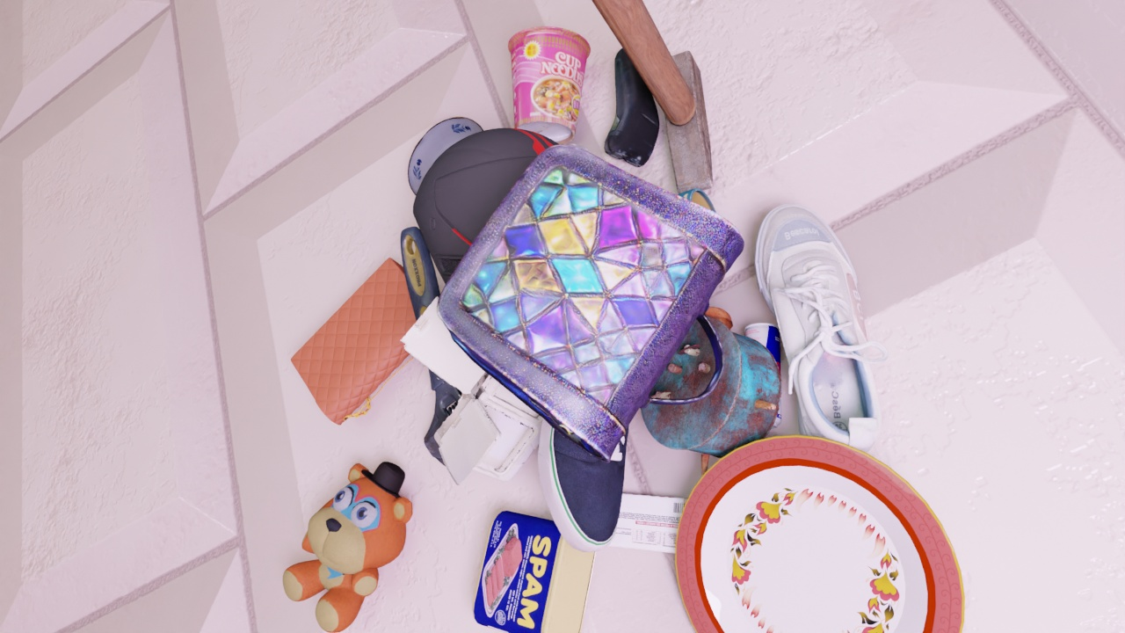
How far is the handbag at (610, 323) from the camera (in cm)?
66.3
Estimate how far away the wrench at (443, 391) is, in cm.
88.0
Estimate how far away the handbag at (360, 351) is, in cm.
94.3
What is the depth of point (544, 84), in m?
0.883
